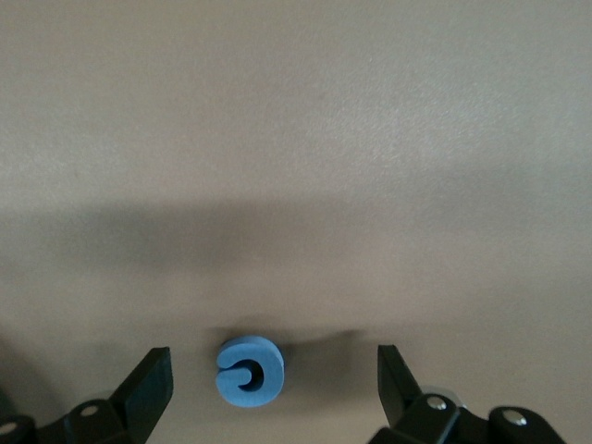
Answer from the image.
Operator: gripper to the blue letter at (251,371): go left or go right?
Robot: left
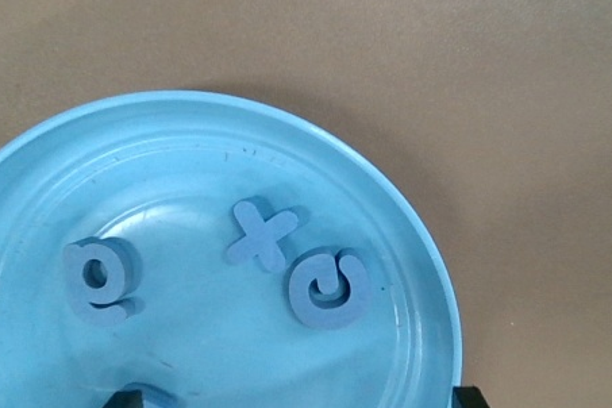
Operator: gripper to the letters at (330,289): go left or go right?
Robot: right
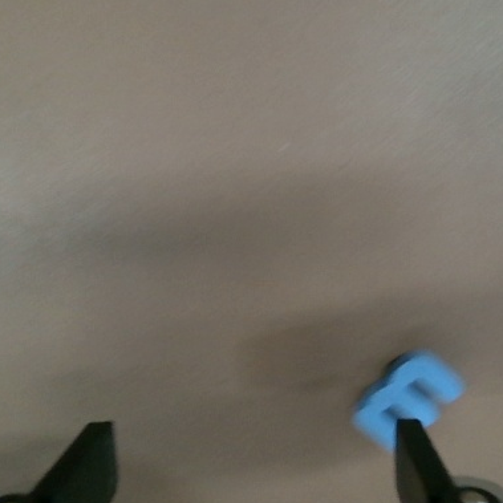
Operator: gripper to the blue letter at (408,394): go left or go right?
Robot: right
